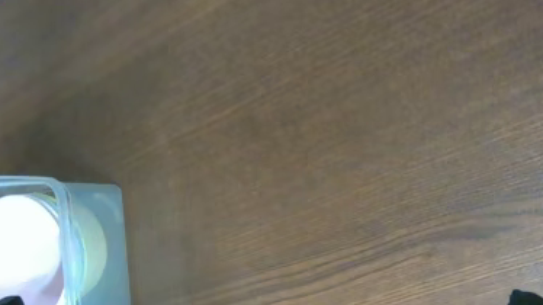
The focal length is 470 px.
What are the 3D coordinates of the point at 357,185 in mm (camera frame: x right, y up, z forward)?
(72, -27, 397)

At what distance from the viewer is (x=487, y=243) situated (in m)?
0.36

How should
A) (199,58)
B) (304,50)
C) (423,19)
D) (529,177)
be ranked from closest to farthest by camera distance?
(529,177)
(423,19)
(304,50)
(199,58)

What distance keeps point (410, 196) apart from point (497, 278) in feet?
0.29

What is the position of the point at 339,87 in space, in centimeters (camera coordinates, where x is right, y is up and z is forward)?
(5.7, 5.5, 40.3)

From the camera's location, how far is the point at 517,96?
0.36m

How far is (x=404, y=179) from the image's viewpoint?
38.5 centimetres

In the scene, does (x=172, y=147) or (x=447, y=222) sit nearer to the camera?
(x=447, y=222)

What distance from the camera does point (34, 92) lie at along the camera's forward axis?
506 mm

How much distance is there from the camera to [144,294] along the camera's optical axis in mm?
457

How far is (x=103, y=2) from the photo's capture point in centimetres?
48.0

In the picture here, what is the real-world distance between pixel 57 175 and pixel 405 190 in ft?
1.16

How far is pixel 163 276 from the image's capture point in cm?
45.1

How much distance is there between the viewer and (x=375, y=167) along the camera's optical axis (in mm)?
392

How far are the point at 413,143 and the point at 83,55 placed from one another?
0.34 meters

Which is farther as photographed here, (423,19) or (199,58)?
(199,58)

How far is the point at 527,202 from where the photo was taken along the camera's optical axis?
0.36 meters

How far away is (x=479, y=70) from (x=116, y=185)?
346 mm

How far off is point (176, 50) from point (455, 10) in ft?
0.82

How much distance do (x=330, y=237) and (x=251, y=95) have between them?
14.4 centimetres

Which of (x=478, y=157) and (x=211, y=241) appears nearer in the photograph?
(x=478, y=157)

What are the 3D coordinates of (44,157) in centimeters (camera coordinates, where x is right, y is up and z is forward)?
(-24.5, -0.5, 49.9)

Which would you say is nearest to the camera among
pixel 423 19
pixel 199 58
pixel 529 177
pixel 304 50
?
pixel 529 177
